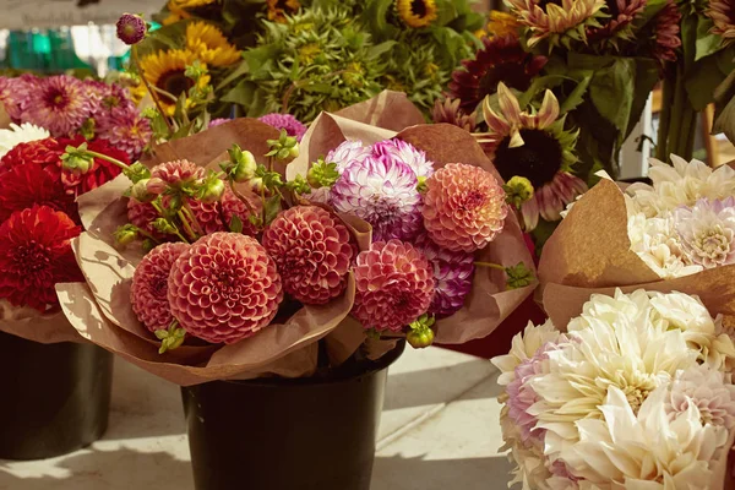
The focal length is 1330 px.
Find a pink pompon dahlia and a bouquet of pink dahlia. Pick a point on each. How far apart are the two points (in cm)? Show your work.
Pink pompon dahlia: pixel (224, 288), depth ~ 111.7 cm
Bouquet of pink dahlia: pixel (212, 261), depth ~ 112.0 cm
Gap across the image ~ 2.5 cm
Depth gap = 112.0 - 111.7 = 0.3 cm
Straight-line distance = sqrt(gap across the image**2 + depth gap**2) = sqrt(2.5**2 + 0.3**2) = 2.5 cm
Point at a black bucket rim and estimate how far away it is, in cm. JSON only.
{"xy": [328, 379], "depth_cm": 124.3}
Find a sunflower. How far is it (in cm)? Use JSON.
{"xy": [534, 153], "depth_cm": 138.1}
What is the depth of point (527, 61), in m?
1.489
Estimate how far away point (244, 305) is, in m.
1.121
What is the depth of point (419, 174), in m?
1.203
